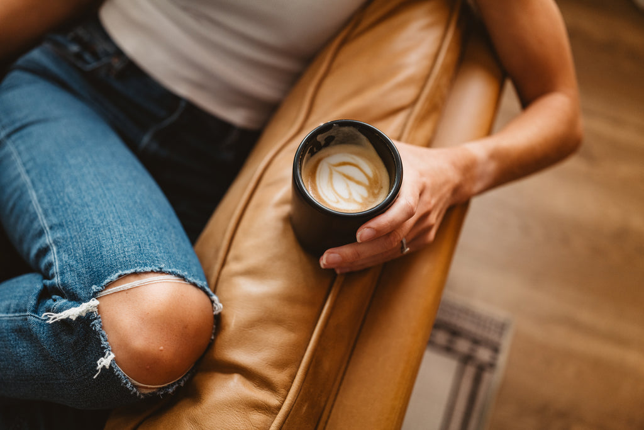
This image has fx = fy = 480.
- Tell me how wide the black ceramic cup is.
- 8.0cm
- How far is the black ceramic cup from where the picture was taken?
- 35.4cm
